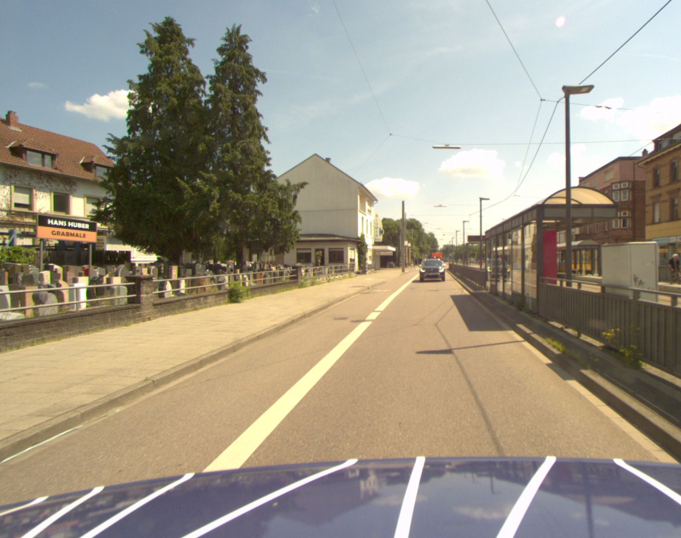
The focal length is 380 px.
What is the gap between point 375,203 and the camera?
54632mm

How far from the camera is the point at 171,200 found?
23713 mm

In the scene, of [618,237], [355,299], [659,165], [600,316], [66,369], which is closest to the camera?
[600,316]

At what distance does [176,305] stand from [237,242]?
1456 cm

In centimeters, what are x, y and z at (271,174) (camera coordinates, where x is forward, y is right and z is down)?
(2401, -371, -553)

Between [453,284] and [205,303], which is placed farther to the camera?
[453,284]

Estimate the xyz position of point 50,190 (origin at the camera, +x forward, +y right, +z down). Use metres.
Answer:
(34.28, -20.98, -5.87)

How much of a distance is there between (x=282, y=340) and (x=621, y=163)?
5079cm

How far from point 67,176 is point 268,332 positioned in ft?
109

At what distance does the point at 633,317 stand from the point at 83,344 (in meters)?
9.16

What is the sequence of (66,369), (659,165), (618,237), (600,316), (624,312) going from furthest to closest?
(618,237), (659,165), (66,369), (600,316), (624,312)

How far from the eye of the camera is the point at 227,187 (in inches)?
896

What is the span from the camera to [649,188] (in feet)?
116

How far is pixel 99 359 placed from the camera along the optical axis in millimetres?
7164

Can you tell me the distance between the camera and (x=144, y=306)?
9989 mm

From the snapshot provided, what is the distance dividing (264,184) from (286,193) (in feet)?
4.51

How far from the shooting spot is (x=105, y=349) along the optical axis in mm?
7941

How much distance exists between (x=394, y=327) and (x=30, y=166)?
3363cm

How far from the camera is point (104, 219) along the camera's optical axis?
82.2 ft

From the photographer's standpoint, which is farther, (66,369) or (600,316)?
(66,369)

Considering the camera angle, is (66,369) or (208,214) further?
(208,214)

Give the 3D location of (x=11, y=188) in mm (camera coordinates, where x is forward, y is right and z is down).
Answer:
(32240, -22009, -5640)

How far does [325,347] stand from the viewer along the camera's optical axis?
305 inches
